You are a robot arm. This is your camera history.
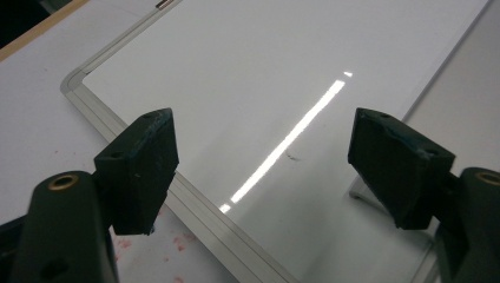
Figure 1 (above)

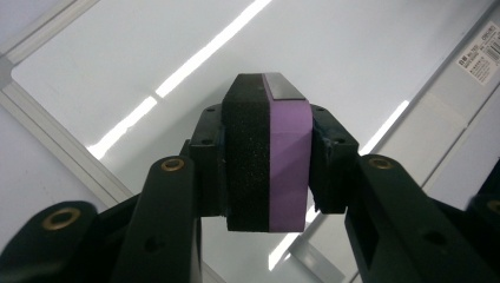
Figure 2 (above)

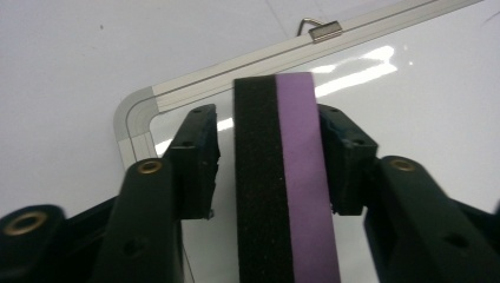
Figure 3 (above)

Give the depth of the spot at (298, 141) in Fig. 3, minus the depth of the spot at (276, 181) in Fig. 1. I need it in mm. -42
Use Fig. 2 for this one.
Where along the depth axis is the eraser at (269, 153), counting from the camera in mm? 92
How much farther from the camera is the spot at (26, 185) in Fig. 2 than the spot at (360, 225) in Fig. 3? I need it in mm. 55
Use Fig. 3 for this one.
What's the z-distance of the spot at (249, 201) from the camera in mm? 86
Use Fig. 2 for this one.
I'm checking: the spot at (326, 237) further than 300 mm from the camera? No.
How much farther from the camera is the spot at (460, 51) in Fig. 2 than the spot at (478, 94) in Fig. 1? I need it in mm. 80
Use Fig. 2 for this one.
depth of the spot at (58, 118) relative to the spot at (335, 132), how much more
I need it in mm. 93
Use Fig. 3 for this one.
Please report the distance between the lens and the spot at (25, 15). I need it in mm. 171
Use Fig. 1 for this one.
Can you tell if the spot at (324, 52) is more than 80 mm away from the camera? Yes.
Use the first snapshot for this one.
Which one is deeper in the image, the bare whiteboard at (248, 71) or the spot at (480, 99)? bare whiteboard at (248, 71)
